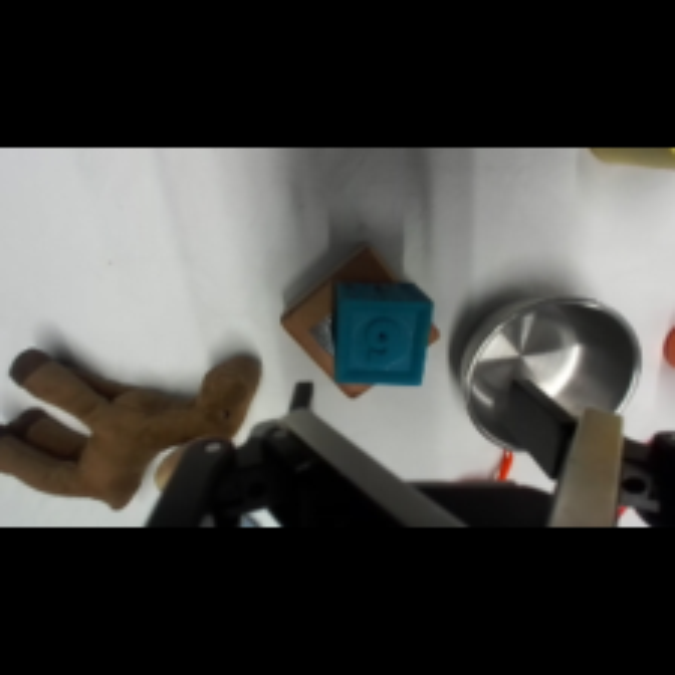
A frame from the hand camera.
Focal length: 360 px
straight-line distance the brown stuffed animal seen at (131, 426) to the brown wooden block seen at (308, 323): 159 millimeters.
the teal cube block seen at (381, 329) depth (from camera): 211 millimeters.
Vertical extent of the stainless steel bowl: 49 millimeters.
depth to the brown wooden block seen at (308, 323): 269 millimeters.
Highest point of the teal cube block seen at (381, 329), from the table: 96 millimeters.
